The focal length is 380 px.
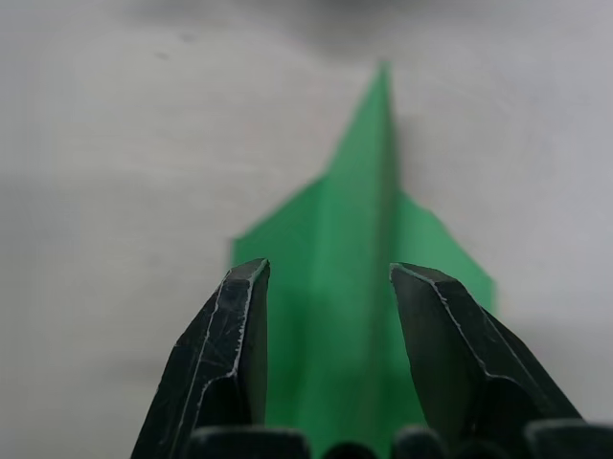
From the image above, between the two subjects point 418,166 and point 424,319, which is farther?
point 418,166

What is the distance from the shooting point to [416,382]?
8.1 cm

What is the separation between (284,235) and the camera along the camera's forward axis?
12.8 centimetres

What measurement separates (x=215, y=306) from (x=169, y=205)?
0.241ft

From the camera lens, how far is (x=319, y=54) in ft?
0.497

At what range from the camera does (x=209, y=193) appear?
13.6 cm

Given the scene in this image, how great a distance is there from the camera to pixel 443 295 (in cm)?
7.3

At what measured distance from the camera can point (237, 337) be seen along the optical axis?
0.213 feet

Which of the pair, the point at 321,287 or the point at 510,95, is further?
the point at 510,95

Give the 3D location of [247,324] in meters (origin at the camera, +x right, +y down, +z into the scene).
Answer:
(-0.011, 0.018, 0.068)

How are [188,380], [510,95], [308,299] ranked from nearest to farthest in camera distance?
[188,380]
[308,299]
[510,95]

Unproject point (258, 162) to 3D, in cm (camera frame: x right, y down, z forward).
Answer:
(-1.8, -2.4, 14.1)

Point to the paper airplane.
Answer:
(356, 240)

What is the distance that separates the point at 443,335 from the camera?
70mm

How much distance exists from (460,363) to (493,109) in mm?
130

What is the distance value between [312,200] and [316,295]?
34 mm

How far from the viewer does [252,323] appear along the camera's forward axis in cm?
7.0

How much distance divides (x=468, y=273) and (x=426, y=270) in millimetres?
58
